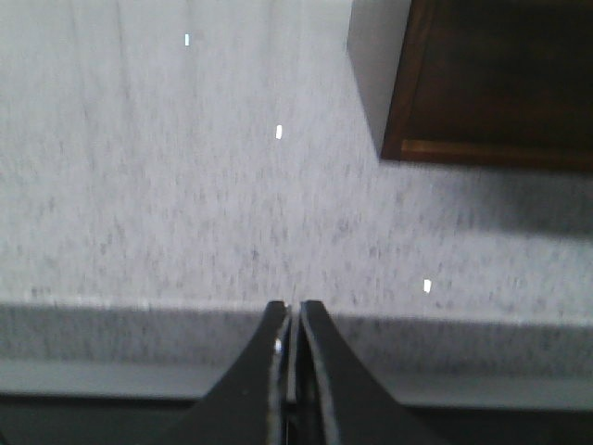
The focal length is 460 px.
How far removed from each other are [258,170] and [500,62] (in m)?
0.14

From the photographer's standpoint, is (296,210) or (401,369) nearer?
(401,369)

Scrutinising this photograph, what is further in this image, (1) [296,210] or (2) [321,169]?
(2) [321,169]

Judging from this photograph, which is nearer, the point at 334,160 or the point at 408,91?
the point at 408,91

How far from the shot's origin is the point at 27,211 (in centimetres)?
21.9

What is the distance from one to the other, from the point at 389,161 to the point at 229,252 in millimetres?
123

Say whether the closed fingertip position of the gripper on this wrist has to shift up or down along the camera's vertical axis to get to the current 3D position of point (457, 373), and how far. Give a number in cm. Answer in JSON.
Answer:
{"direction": "down", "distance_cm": 3.8}

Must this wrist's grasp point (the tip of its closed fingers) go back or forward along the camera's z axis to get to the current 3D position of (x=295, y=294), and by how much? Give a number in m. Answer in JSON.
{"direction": "forward", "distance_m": 0.069}

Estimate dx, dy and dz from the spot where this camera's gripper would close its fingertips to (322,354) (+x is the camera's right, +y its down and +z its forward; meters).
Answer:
(0.005, -0.005, -0.030)

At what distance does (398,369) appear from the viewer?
193 mm

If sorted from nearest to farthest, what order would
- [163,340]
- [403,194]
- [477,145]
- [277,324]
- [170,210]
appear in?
1. [277,324]
2. [163,340]
3. [170,210]
4. [403,194]
5. [477,145]

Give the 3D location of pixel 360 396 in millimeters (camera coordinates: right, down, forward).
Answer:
(10, 31, 73)

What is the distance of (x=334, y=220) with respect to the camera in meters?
0.23

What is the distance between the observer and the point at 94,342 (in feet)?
0.60

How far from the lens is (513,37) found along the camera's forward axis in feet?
0.77

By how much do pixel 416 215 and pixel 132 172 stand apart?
0.504 ft

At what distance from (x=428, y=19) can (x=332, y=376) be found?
205 mm

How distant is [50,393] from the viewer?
18.4 centimetres

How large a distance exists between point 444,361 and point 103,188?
0.18 m

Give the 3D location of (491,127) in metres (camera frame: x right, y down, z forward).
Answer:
(0.112, -0.044, 0.265)

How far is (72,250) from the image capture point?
7.81 inches

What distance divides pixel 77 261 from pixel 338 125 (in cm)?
18.8

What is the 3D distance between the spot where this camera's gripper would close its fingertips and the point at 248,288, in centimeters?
7.2

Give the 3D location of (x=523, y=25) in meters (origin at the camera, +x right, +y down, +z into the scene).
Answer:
(0.114, -0.090, 0.232)

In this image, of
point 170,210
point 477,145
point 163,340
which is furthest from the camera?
point 477,145

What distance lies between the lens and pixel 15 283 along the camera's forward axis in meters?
0.18

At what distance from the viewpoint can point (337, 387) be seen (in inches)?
2.99
